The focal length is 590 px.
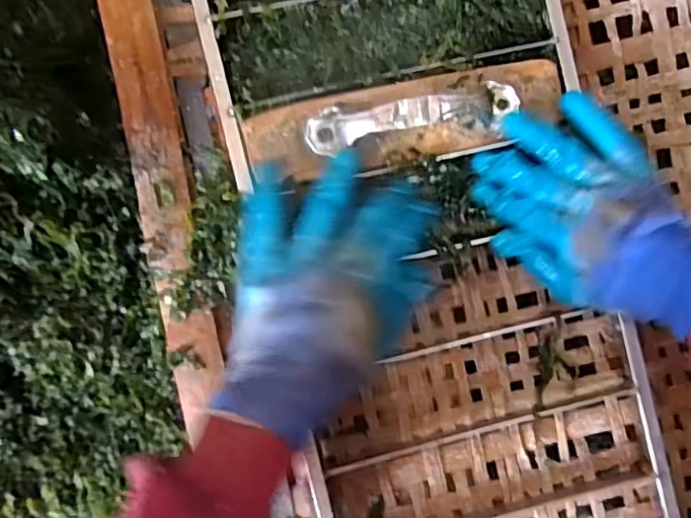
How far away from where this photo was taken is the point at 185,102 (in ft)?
1.427

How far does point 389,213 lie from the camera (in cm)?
38.9

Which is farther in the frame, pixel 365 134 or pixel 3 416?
pixel 3 416

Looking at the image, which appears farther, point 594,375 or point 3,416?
point 3,416

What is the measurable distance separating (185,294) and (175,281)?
0.011 m

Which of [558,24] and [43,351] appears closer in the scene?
[558,24]

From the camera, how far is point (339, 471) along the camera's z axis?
1.382 feet

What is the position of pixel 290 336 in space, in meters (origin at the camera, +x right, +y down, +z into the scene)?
(-0.030, 0.046, 0.352)

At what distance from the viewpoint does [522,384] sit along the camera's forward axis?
1.380 feet

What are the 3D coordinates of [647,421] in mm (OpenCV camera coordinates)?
(215, 116, 389)

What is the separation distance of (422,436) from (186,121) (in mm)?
280

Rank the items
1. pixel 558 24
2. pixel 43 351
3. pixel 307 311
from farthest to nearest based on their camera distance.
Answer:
1. pixel 43 351
2. pixel 558 24
3. pixel 307 311

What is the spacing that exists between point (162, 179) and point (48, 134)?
0.105 m

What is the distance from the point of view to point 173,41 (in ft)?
1.434

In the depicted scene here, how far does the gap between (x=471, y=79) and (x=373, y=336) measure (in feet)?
0.609

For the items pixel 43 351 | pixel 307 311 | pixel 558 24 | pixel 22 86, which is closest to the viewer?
pixel 307 311

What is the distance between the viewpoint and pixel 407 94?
1.298 feet

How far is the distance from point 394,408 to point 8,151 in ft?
1.099

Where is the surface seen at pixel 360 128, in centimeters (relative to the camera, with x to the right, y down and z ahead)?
(1.2, -8.4, 38.4)

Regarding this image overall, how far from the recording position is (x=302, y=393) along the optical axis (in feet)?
1.116

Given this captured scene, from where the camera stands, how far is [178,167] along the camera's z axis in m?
0.424

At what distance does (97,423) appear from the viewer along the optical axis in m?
0.517

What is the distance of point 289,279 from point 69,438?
0.281 m
